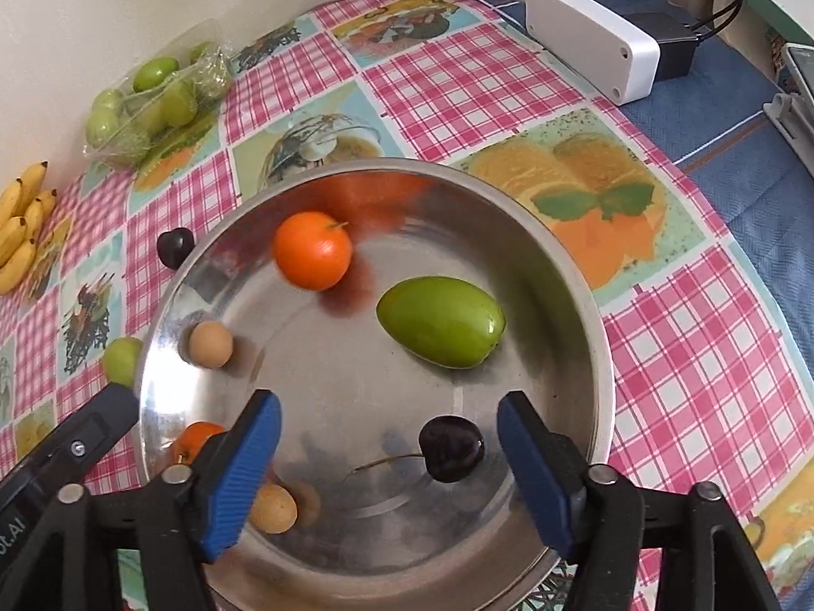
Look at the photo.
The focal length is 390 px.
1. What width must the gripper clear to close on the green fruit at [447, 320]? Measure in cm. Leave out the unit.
3.5
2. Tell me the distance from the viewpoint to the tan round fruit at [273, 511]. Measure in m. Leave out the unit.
0.152
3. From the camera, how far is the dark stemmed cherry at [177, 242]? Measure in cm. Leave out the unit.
24.0
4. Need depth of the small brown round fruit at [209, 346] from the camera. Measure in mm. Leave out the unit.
196
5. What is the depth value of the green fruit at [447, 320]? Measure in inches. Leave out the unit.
6.0
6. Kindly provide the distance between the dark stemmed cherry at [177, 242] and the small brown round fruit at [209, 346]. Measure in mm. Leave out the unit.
90
